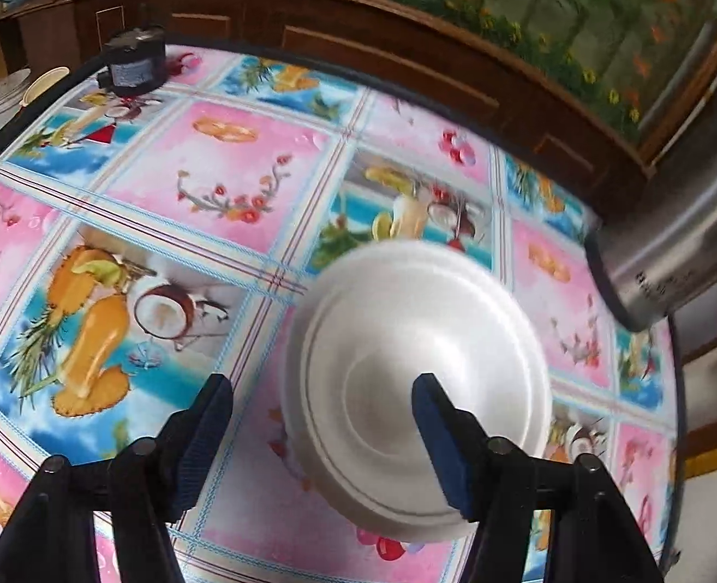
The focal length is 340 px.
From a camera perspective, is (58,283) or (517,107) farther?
(517,107)

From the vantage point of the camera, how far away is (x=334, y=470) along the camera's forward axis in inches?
4.10

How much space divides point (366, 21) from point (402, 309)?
935 mm

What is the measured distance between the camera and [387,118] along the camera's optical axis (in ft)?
0.943

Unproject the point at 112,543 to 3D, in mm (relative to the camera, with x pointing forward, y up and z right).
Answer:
(90, -119, -109)

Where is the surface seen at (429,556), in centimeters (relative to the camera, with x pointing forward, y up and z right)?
(13.2, -13.6, 4.1)

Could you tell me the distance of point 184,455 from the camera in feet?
0.220

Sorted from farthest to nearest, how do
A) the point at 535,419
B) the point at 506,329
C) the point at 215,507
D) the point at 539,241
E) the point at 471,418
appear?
the point at 539,241
the point at 506,329
the point at 535,419
the point at 215,507
the point at 471,418

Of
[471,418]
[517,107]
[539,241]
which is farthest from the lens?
[517,107]

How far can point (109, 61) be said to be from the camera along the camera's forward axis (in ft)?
0.605

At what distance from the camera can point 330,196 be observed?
22.0cm

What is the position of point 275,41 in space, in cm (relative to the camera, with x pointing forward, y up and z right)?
(79.6, 76.5, -22.8)

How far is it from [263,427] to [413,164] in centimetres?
22.6

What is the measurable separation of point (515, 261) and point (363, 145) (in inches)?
6.03

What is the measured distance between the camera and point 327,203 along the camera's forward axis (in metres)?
0.216

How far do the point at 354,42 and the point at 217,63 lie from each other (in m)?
0.706

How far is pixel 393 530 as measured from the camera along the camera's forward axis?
0.096 meters

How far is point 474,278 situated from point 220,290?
131 millimetres

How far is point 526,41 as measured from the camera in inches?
27.47

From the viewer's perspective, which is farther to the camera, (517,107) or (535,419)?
(517,107)

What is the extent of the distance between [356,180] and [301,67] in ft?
0.581

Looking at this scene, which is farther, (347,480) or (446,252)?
(446,252)

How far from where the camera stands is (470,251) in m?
0.235
